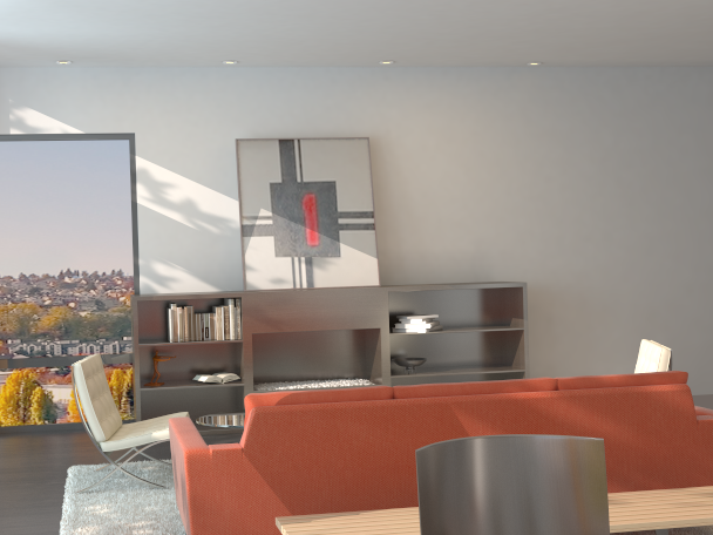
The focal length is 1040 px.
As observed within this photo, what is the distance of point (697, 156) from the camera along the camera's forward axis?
1030cm

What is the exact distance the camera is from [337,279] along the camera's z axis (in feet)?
29.7

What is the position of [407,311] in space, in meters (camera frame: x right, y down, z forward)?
(0.45, 0.40, 9.44)

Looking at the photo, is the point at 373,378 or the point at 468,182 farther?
the point at 468,182

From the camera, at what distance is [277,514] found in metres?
4.48

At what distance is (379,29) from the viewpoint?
796 cm

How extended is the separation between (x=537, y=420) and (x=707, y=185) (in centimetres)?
637

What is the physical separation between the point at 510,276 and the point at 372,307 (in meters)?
1.68

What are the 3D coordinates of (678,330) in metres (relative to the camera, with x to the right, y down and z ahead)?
(3.07, 0.60, 10.26)

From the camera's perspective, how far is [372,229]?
9.22 metres

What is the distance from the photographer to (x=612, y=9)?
303 inches

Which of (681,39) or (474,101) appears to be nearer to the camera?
(681,39)

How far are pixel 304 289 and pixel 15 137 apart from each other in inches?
111

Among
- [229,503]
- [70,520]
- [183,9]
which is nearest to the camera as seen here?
[229,503]

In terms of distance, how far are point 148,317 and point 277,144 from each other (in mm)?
1889

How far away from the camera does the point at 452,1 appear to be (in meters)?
7.19

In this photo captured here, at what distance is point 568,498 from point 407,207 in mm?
7079

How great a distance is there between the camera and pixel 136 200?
356 inches

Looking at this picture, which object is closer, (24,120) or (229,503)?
(229,503)

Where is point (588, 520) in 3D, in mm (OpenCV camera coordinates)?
(561, 615, 2584)

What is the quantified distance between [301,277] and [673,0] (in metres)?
3.64

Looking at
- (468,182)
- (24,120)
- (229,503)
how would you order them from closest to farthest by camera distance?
(229,503) < (24,120) < (468,182)

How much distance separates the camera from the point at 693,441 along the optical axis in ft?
16.1
